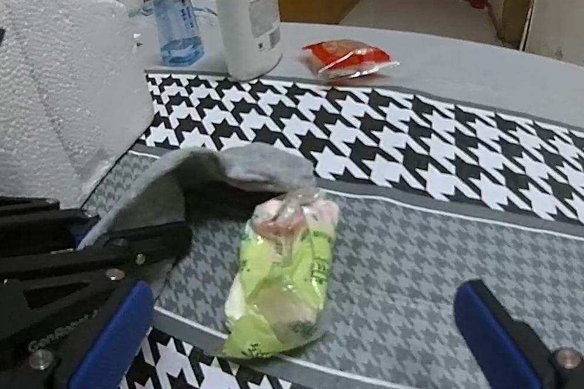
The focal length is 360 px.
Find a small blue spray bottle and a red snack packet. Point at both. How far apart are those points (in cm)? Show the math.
Small blue spray bottle: at (178, 34), depth ≈ 36.6 cm
Red snack packet: at (346, 58), depth ≈ 30.7 cm
Gap in the image plane ≈ 18.5 cm
Depth gap = 36.6 − 30.7 = 5.9 cm
Straight-line distance = √(gap in the image plane² + depth gap²) = √(18.5² + 5.9²) = 19.4 cm
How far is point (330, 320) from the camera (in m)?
0.159
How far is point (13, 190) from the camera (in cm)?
15.7
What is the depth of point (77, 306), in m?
0.098
